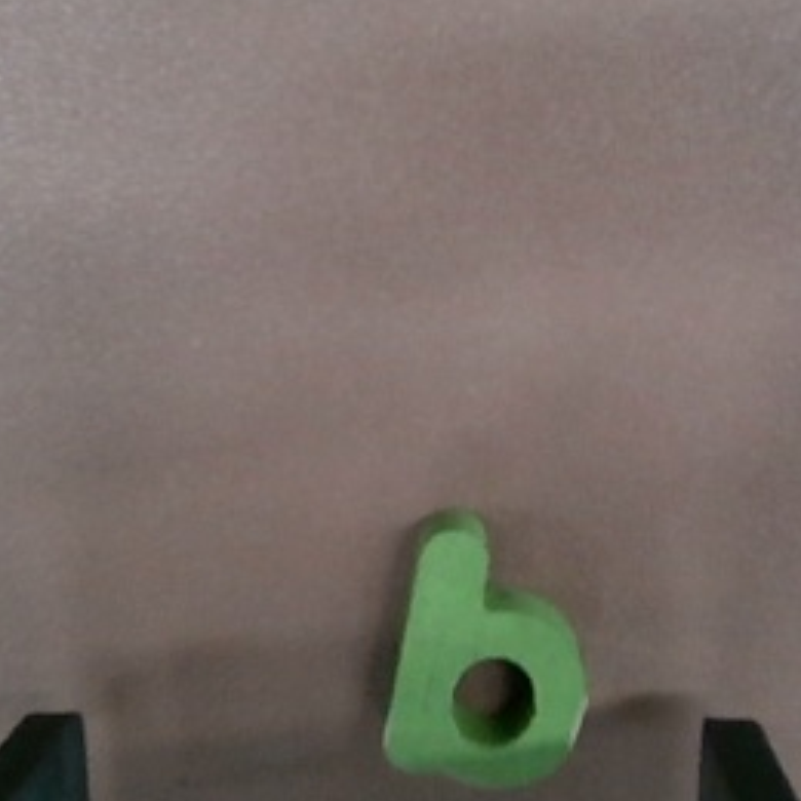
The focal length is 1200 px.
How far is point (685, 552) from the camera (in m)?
0.153
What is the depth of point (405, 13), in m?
0.141
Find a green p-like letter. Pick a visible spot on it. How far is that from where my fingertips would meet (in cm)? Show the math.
Where the fingertips would meet: at (390, 797), depth ≈ 16.4 cm
Green p-like letter: at (472, 626), depth ≈ 14.7 cm
Forward = object depth - fingertip depth = 14.7 - 16.4 = -1.7 cm
Right of the fingertips ≈ 1.1 cm
Down from the fingertips ≈ -2.8 cm
Straight-line distance = √(forward² + right² + down²) = √((-1.7)² + 1.1² + (-2.8)²) = 3.5 cm
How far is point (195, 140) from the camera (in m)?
0.144
